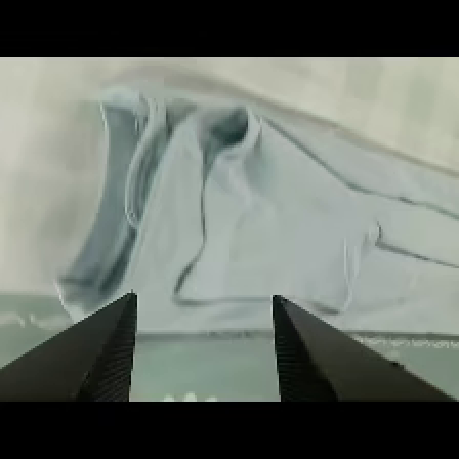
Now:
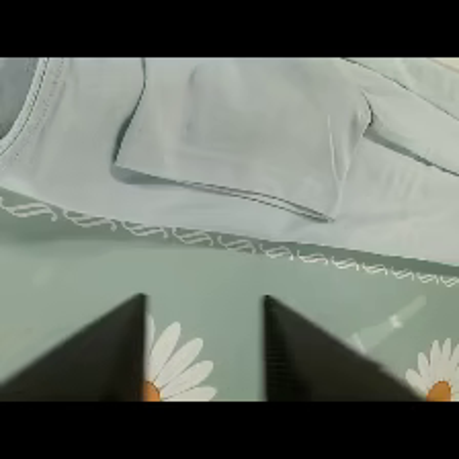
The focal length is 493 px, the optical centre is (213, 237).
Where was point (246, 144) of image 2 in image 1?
[276, 258]
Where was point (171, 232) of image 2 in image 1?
[213, 335]
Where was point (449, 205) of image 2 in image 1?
[444, 286]
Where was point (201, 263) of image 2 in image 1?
[236, 355]
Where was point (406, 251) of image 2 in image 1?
[404, 326]
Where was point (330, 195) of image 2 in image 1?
[343, 290]
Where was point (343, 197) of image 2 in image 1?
[353, 290]
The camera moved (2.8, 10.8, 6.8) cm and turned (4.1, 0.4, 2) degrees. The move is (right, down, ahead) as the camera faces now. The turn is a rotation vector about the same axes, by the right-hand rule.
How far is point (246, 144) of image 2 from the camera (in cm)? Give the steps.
Match in image 1: (276, 258)
Lens distortion: small
Corrected for the turn = (276, 258) rotated by (-4.1, -0.4, -2) degrees = (274, 291)
Parallax in y = 291 − 144 = 147 px
Pixels from centre = 291 − 237 = 54 px
Depth = (focal length × move down − pixels from centre × move ahead) / parallax = (493 × 10.8 − 54 × 6.8) / 147 = (5324.4 − 367.2) / 147 = 4957.2 / 147 = 33.7 cm
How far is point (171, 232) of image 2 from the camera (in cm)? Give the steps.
Match in image 1: (213, 335)
Lens distortion: small
Corrected for the turn = (213, 335) rotated by (-4.1, -0.4, -2) degrees = (214, 372)
Parallax in y = 372 − 232 = 140 px
Pixels from centre = 372 − 237 = 135 px
Depth = (focal length × move down − pixels from centre × move ahead) / parallax = (493 × 10.8 − 135 × 6.8) / 140 = (5324.4 − 918) / 140 = 4406.4 / 140 = 31.5 cm
